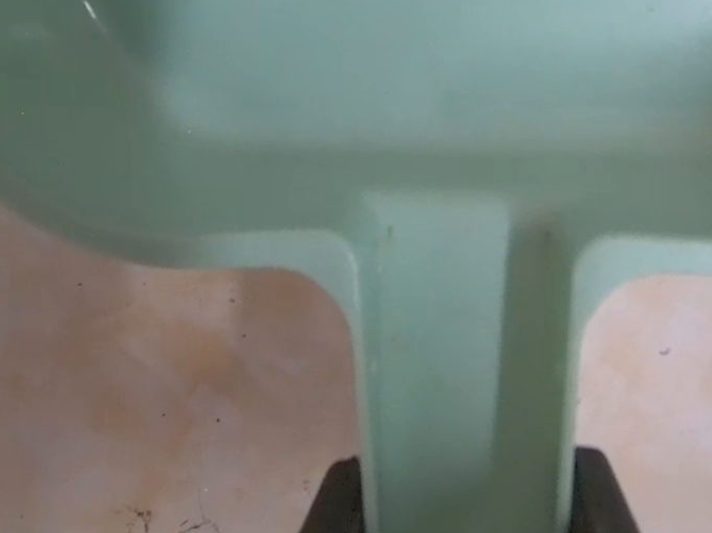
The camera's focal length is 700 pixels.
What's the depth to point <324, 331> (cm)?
around 14.2 cm
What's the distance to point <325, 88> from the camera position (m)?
around 0.107 m
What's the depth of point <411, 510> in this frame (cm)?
around 8.4 cm
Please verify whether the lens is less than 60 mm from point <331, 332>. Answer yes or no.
no
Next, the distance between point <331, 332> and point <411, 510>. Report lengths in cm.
around 6.0 cm
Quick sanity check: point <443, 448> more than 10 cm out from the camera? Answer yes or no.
no
